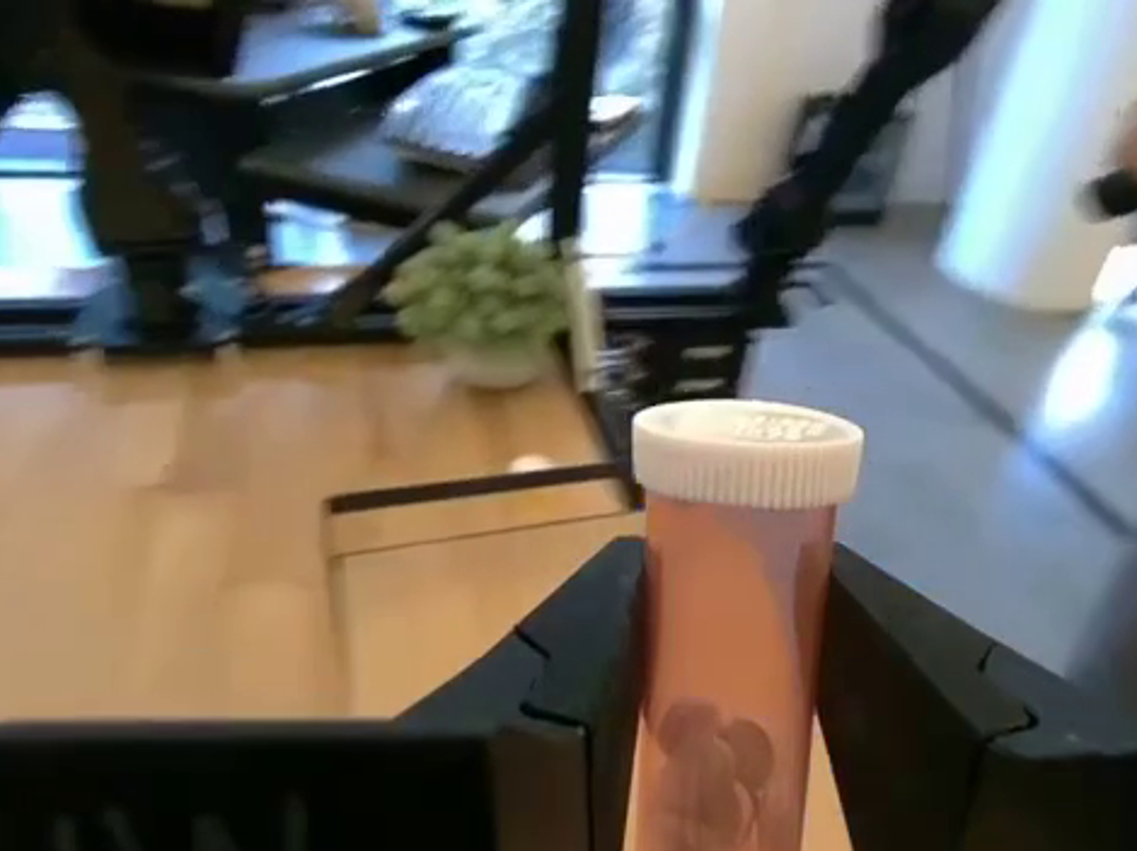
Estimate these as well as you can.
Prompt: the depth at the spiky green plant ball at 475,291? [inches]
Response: 26.2 inches.

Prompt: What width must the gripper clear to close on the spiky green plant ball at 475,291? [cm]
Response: 10.3 centimetres.

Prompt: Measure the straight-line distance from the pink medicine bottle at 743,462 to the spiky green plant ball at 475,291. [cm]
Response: 61.3 centimetres.

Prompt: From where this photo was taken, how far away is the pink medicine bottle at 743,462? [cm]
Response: 9.1 centimetres.

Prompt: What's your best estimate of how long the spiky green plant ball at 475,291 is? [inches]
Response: 6.1 inches.

